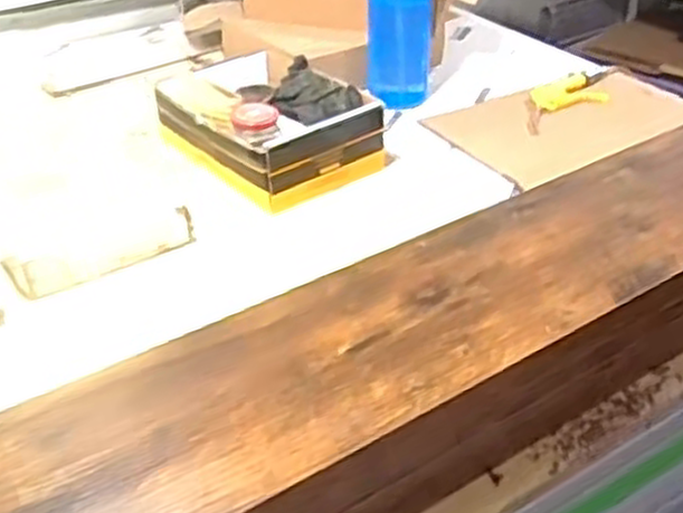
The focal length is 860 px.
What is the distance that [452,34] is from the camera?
182.2 cm

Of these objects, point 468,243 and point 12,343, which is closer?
point 468,243

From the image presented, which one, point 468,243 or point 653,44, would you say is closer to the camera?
point 468,243

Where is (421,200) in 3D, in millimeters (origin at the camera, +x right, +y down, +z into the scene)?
(118, -82, 1248)

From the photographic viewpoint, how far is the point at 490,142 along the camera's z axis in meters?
1.436

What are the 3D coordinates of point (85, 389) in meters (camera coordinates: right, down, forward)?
(-0.207, 0.108, 0.702)

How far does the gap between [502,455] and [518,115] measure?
0.841 meters

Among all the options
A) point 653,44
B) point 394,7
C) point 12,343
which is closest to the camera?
point 12,343

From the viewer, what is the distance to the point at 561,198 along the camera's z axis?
0.943m

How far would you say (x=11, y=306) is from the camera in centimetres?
100.2

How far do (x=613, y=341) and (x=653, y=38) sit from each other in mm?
1930

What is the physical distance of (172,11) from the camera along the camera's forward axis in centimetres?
187.2

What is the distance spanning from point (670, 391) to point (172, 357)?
0.495m

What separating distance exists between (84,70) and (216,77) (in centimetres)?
32.5

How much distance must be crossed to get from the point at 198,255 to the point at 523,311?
1.541 feet

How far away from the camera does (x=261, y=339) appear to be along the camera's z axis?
75.7 centimetres

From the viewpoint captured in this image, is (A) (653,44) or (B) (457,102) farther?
(A) (653,44)

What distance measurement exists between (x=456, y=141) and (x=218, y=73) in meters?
0.413

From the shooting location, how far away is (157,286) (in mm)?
1035

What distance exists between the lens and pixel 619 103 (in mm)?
1540

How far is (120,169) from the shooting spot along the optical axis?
50.89 inches

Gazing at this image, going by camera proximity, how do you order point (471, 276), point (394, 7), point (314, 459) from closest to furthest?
point (314, 459) → point (471, 276) → point (394, 7)

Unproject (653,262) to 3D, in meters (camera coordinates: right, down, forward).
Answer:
(0.303, 0.005, 0.828)
